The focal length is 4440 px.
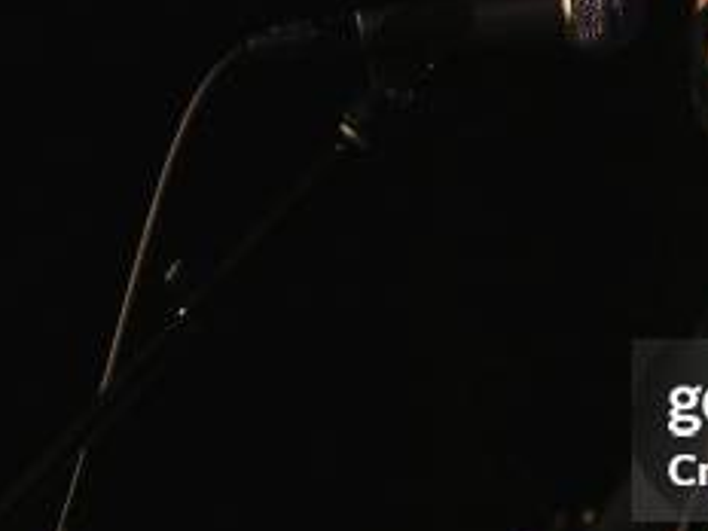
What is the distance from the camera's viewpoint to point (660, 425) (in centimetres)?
613

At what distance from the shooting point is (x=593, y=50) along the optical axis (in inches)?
188

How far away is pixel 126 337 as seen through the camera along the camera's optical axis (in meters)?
4.71

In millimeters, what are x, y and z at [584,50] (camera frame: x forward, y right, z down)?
(4775, 248, -232)

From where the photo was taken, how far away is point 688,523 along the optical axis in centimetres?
569

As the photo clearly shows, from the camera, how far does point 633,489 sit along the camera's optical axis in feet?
20.0

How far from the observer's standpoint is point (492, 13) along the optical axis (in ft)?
15.8

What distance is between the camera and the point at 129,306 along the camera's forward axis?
4.68 m

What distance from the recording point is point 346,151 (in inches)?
183

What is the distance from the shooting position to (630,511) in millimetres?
6047
